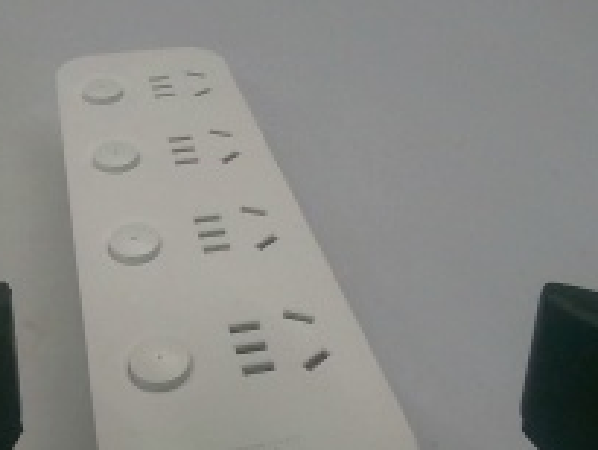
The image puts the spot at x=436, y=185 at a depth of 10.4 inches.
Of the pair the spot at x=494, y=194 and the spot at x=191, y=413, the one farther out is the spot at x=494, y=194.
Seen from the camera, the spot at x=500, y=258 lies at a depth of 9.3 inches.
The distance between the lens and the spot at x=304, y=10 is 15.1 inches.
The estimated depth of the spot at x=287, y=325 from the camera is 6.2 inches.
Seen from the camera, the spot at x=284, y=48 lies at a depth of 13.5 inches.
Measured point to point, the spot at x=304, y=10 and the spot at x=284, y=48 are 2.1 inches apart.
